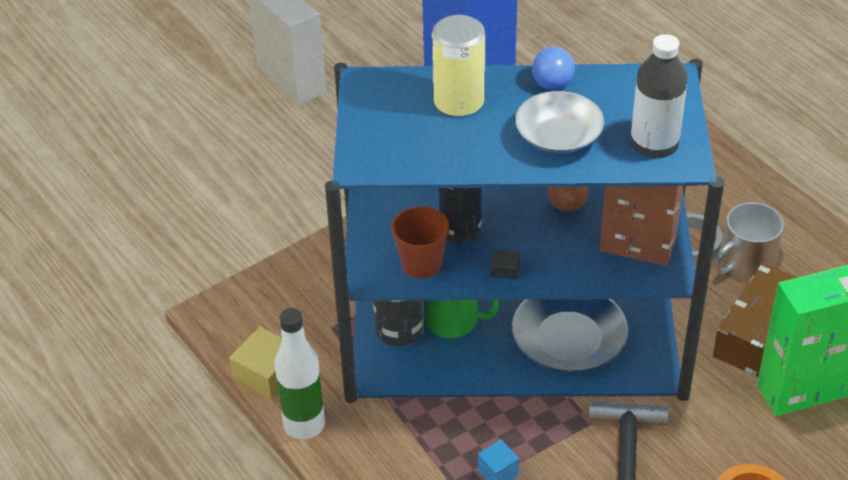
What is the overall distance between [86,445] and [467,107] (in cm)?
169.8

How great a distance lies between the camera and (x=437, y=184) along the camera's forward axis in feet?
6.402

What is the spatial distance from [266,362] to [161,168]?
184.5 centimetres

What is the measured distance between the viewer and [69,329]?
3627 mm

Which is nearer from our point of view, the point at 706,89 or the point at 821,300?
the point at 821,300

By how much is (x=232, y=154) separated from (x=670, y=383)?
201.9 cm

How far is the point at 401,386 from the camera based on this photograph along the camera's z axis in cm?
226.8

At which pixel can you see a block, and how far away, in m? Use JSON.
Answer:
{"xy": [505, 264], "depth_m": 2.111}

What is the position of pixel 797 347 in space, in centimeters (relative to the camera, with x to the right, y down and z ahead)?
(51.0, 14.7, 211.7)

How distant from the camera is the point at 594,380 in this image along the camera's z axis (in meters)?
2.268

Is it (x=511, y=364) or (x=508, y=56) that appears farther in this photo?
(x=508, y=56)

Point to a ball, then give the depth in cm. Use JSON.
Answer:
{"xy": [553, 68], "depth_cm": 203.2}

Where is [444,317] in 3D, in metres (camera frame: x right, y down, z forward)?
(0.030, 0.115, 2.298)

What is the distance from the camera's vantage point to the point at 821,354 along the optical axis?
2146mm

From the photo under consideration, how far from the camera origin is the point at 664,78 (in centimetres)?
189.1

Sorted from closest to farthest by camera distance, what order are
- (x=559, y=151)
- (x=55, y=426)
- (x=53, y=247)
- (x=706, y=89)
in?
1. (x=559, y=151)
2. (x=55, y=426)
3. (x=53, y=247)
4. (x=706, y=89)

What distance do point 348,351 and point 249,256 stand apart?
64.63 inches

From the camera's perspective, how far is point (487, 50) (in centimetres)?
380.8

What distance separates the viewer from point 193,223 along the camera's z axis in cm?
386.3
